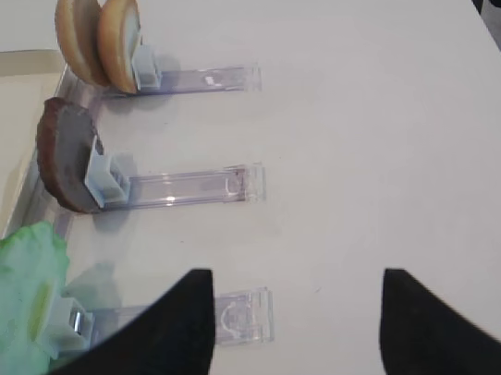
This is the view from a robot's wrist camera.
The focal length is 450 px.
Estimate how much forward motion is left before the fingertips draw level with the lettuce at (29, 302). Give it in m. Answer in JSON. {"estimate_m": 0.132}
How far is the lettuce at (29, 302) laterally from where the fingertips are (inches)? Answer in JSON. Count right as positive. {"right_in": -6.4}
